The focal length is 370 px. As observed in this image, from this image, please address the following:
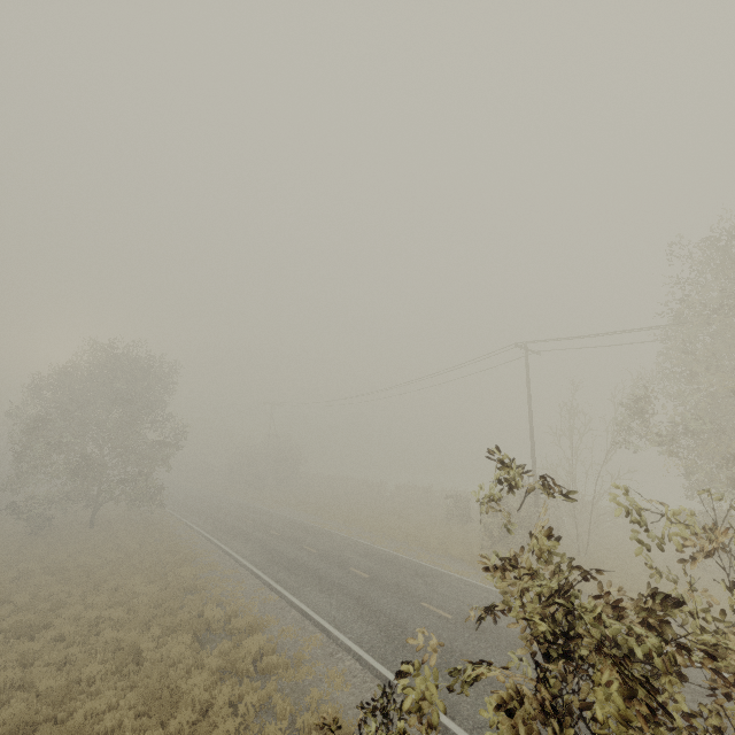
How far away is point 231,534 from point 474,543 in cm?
1614

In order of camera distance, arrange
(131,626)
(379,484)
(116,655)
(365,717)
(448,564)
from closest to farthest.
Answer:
(365,717) → (116,655) → (131,626) → (448,564) → (379,484)

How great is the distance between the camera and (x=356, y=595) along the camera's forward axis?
15.0m

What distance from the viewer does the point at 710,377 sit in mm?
13844

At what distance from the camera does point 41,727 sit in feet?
28.2

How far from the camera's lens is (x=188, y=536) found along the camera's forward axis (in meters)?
25.6

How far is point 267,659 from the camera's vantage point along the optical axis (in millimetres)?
10539

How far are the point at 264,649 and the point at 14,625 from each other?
9.19m

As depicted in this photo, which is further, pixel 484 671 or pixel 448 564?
pixel 448 564

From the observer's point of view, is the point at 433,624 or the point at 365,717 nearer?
the point at 365,717

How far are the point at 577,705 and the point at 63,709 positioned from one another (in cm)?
1243

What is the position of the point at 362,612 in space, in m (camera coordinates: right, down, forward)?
(-0.19, 9.04, 13.55)

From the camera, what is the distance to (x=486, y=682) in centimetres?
955

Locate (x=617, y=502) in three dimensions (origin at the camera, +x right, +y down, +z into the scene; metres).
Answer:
(2.93, 1.58, 4.30)

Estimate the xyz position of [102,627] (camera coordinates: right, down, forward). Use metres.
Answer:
(-9.33, 9.17, 12.95)

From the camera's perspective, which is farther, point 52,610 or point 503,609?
point 52,610

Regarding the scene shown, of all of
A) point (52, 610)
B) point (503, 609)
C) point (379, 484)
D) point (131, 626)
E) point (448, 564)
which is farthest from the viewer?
point (379, 484)

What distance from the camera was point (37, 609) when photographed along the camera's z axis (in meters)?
14.7

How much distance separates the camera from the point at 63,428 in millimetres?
25578

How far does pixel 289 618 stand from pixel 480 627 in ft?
22.5

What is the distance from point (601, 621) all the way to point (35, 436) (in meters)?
31.9
